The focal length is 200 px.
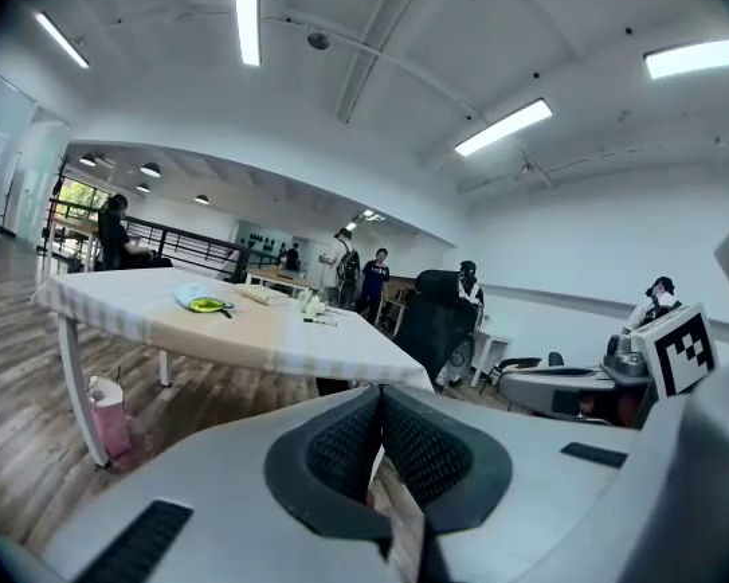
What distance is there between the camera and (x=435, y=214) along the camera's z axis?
11.963ft

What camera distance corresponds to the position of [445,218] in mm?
3723

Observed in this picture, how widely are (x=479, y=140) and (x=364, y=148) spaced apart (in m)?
1.95

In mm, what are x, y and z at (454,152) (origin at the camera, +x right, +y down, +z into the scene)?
(1393, -2211, 2661)

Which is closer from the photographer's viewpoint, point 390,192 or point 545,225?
point 545,225

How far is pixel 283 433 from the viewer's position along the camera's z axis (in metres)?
0.06

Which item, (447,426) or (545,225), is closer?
(447,426)

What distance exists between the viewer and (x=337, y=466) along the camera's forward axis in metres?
0.07

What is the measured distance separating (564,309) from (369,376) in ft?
9.97

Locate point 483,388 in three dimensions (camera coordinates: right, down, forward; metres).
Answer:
(1.681, 1.397, 2.451)

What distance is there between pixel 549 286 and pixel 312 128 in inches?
170.91

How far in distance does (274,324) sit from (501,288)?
3.47 m

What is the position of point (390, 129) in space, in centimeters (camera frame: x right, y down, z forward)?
(39.8, -275.8, 289.6)

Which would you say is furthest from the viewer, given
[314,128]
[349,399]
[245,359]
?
[314,128]

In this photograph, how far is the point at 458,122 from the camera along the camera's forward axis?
224.5 centimetres

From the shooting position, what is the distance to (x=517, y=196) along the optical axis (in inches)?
113.34

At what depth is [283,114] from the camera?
8.402ft

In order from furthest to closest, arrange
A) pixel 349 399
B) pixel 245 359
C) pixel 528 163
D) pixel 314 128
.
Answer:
pixel 314 128 > pixel 528 163 > pixel 245 359 > pixel 349 399

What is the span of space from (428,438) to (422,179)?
164.62 inches

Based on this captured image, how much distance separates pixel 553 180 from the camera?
2136 mm

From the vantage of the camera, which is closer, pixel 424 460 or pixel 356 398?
pixel 424 460

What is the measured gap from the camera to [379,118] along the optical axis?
2.70 m

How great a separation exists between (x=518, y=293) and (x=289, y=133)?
4431 mm
